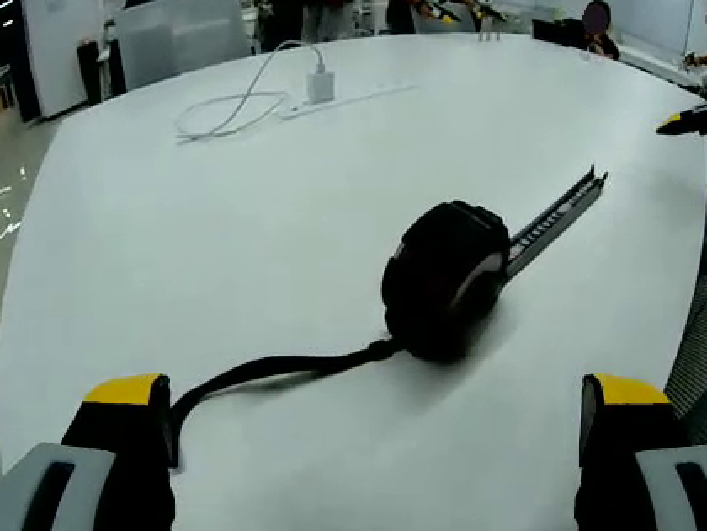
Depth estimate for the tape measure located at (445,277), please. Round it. about 17 cm
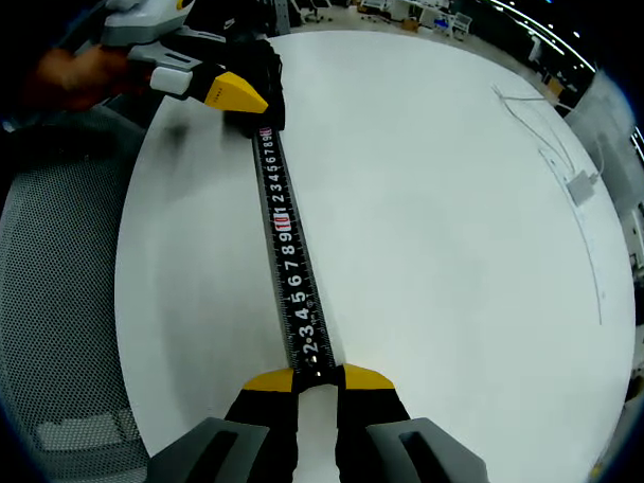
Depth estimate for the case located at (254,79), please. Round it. about 14 cm
